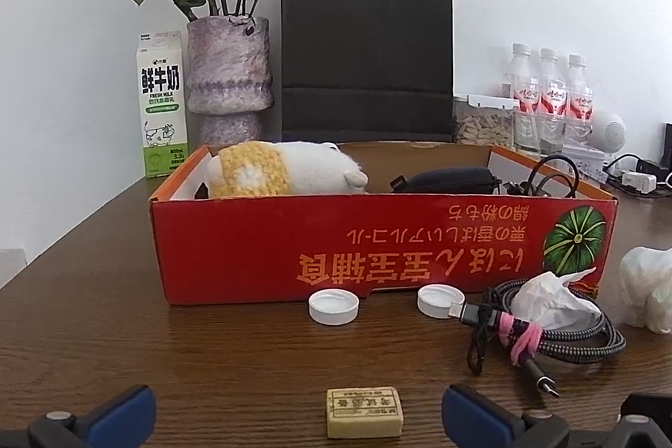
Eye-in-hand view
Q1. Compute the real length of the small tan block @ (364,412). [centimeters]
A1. 3.2cm

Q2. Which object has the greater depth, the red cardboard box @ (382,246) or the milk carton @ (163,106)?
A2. the milk carton

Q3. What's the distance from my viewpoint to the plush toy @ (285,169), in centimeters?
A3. 32.3cm

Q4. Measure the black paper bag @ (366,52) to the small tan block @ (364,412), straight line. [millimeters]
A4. 566mm

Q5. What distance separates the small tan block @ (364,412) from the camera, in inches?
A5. 7.1in

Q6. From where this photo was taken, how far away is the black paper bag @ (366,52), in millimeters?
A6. 591mm

